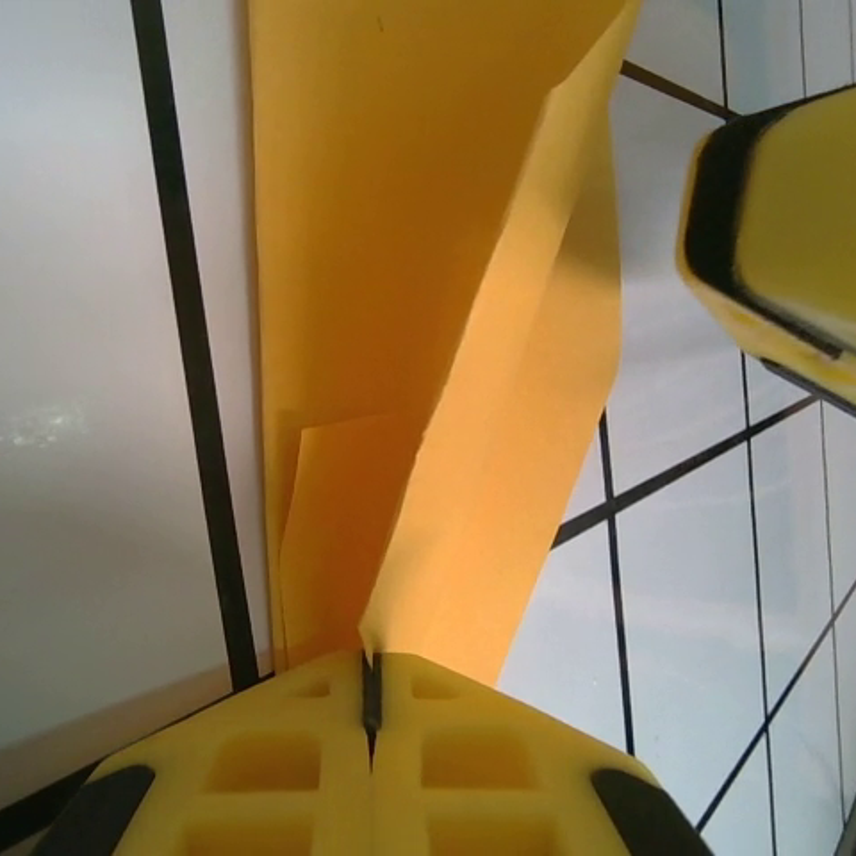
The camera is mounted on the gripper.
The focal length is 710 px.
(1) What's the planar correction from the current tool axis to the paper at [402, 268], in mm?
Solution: Aligning the claw with the paper at [402, 268] in the gripper frame takes 4 millimeters right and 48 millimeters up.
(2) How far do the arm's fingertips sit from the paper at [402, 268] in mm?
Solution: The straight-line distance between the gripper tips and the paper at [402, 268] is 59 millimeters.
